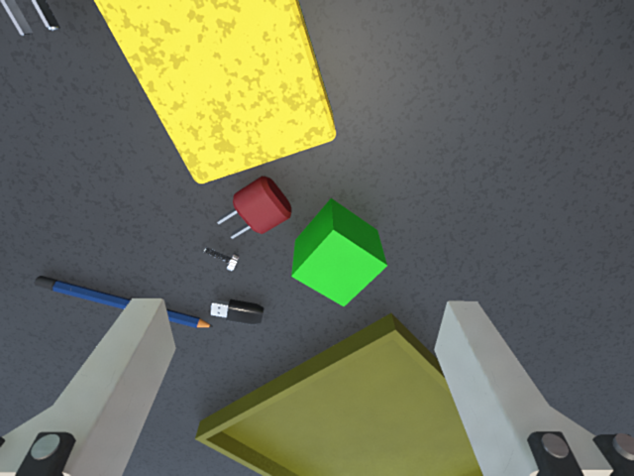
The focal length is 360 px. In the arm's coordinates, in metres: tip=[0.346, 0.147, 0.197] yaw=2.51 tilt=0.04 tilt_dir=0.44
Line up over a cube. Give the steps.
Cube: at (338, 254)
Where the gripper would land: (311, 180)
Error right in the picture ≈ 0.016 m
Error up in the picture ≈ -0.027 m
Picture right, in the arm's axes = (cos(yaw), sin(yaw)) = (cos(2.51), sin(2.51)) = (-0.807, 0.590)
Picture up, in the arm's axes = (-sin(yaw), cos(yaw)) = (-0.590, -0.807)
Move = error right * picture right + error up * picture up = 0.016 * (-0.807, 0.590) + (-0.027) * (-0.590, -0.807) = (0.003, 0.031) m
New position = tip + move = (0.346, 0.147) + (0.003, 0.031) = (0.349, 0.178) m
Distance to move = sqrt(0.003^2 + 0.031^2) = 0.031 m
Lined up before the move (within 0.02 m)? 0.031 >= 0.02, so no
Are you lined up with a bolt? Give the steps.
Bolt: at (224, 258)
Where the gripper would land: (311, 180)
Error right in the picture ≈ -0.058 m
Error up in the picture ≈ -0.054 m
Picture right, in the arm's axes = (cos(yaw), sin(yaw)) = (cos(2.51), sin(2.51)) = (-0.807, 0.590)
Picture up, in the arm's axes = (-sin(yaw), cos(yaw)) = (-0.590, -0.807)
Move = error right * picture right + error up * picture up = -0.058 * (-0.807, 0.590) + (-0.054) * (-0.590, -0.807) = (0.079, 0.009) m
New position = tip + move = (0.346, 0.147) + (0.079, 0.009) = (0.425, 0.156) m
Distance to move = sqrt(0.079^2 + 0.009^2) = 0.080 m
Lined up (within 0.02 m)? 0.080 >= 0.02, so no
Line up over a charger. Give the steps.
Charger: at (260, 206)
Where the gripper would land: (311, 180)
Error right in the picture ≈ -0.030 m
Error up in the picture ≈ -0.008 m
Picture right, in the arm's axes = (cos(yaw), sin(yaw)) = (cos(2.51), sin(2.51)) = (-0.807, 0.590)
Picture up, in the arm's axes = (-sin(yaw), cos(yaw)) = (-0.590, -0.807)
Move = error right * picture right + error up * picture up = -0.030 * (-0.807, 0.590) + (-0.008) * (-0.590, -0.807) = (0.029, -0.011) m
New position = tip + move = (0.346, 0.147) + (0.029, -0.011) = (0.375, 0.136) m
Distance to move = sqrt(0.029^2 + (-0.011)^2) = 0.031 m
Lined up before the move (within 0.02 m)? 0.031 >= 0.02, so no
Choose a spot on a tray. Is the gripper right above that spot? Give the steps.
Tray: at (350, 414)
Where the gripper would land: (311, 180)
Error right in the picture ≈ 0.041 m
Error up in the picture ≈ -0.239 m
Picture right, in the arm's axes = (cos(yaw), sin(yaw)) = (cos(2.51), sin(2.51)) = (-0.807, 0.590)
Picture up, in the arm's axes = (-sin(yaw), cos(yaw)) = (-0.590, -0.807)
Move = error right * picture right + error up * picture up = 0.041 * (-0.807, 0.590) + (-0.239) * (-0.590, -0.807) = (0.108, 0.217) m
New position = tip + move = (0.346, 0.147) + (0.108, 0.217) = (0.454, 0.364) m
Distance to move = sqrt(0.108^2 + 0.217^2) = 0.242 m
Lined up (within 0.02 m)? 0.242 >= 0.02, so no
